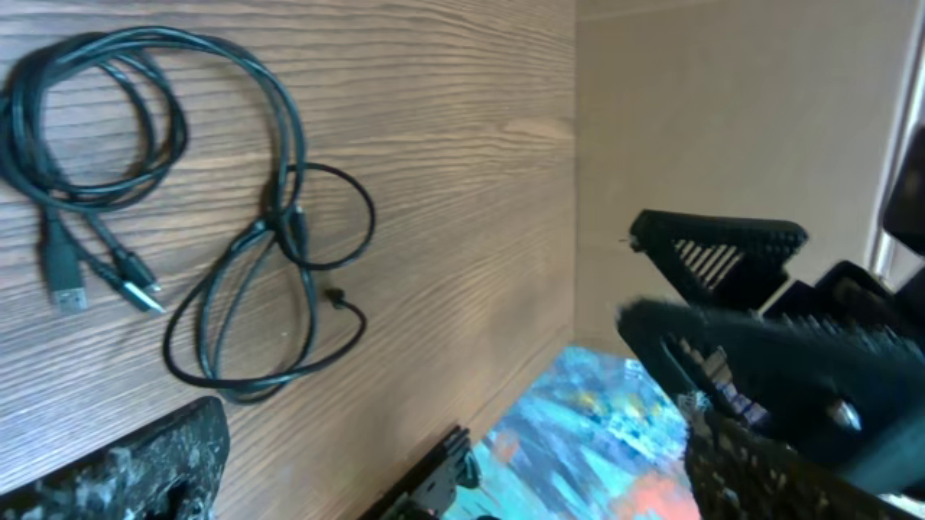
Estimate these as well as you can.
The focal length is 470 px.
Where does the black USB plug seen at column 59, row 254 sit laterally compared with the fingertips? Left 0.210 metres.
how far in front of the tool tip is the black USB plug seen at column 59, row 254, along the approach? 0.148 metres.
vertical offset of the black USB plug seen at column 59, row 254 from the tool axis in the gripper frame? Down 0.032 metres.
